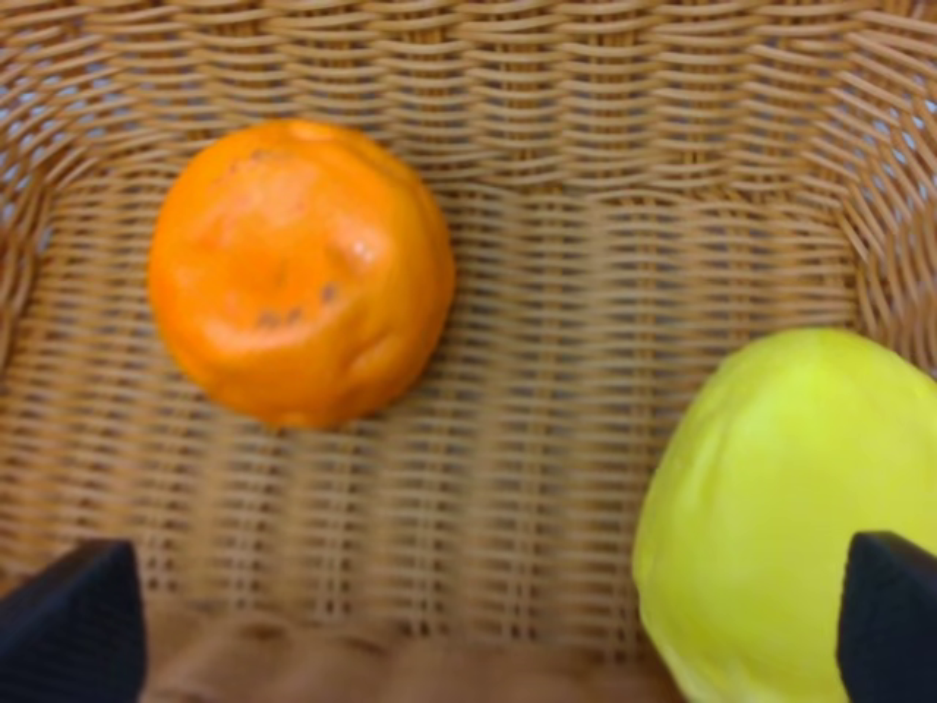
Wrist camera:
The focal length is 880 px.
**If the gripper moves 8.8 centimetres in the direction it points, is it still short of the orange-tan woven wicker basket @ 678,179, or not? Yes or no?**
Yes.

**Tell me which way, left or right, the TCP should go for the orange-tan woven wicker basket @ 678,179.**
Right.

